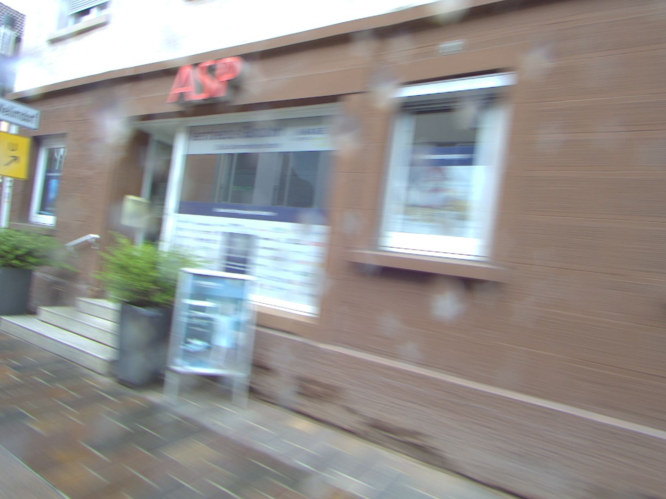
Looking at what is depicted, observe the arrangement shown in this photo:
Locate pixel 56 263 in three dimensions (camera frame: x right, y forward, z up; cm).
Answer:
(-381, 567, -19)

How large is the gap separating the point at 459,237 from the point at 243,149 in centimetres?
265

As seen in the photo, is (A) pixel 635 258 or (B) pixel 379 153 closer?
(A) pixel 635 258

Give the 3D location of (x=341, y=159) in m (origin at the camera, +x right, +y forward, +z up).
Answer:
(0.08, 3.78, 0.80)

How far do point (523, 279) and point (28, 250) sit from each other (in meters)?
6.09

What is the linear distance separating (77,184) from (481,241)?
579 cm

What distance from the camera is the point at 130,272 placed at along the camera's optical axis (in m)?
3.80

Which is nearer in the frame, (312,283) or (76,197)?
(312,283)

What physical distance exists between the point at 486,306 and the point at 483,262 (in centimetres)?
33

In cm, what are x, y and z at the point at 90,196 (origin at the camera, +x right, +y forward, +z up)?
(-343, 583, 72)

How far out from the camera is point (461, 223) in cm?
338

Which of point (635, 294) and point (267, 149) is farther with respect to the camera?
point (267, 149)

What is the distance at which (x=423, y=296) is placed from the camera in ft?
10.8

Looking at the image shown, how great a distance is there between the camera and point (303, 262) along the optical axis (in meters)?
4.22

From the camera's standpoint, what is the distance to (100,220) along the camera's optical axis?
18.5ft

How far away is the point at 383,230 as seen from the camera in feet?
12.1

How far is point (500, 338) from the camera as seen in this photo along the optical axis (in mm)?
2951

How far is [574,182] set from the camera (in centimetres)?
282

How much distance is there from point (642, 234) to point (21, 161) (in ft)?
25.2

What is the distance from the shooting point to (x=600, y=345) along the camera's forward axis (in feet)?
8.62

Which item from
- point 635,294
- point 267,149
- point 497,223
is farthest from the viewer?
point 267,149

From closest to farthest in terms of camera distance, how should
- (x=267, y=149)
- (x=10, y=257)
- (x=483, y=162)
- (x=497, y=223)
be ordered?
(x=497, y=223) → (x=483, y=162) → (x=267, y=149) → (x=10, y=257)

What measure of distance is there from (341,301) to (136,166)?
4.00 m
